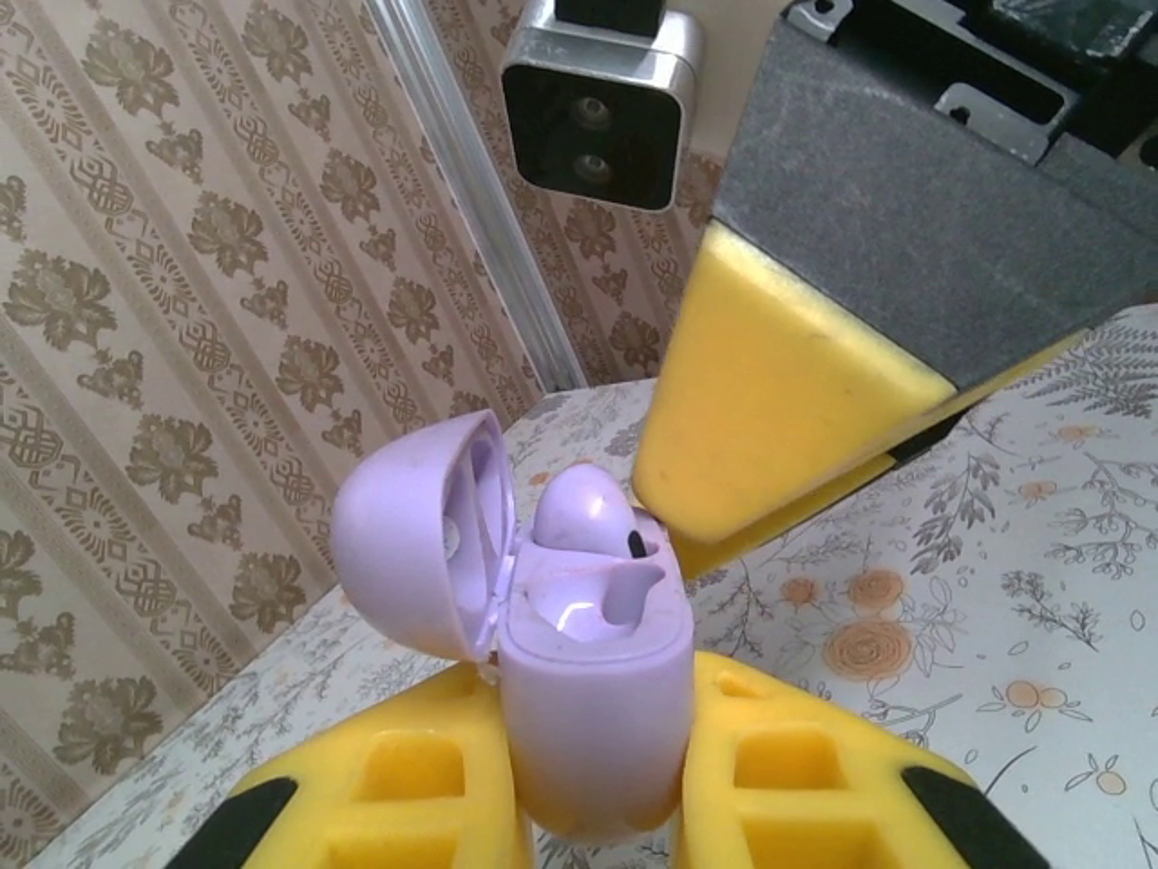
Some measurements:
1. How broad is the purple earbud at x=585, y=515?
1.2 centimeters
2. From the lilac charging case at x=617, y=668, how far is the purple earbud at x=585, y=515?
2.8 centimeters
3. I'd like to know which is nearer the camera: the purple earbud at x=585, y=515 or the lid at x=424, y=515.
the lid
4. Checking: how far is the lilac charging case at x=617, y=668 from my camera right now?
6.3 centimeters
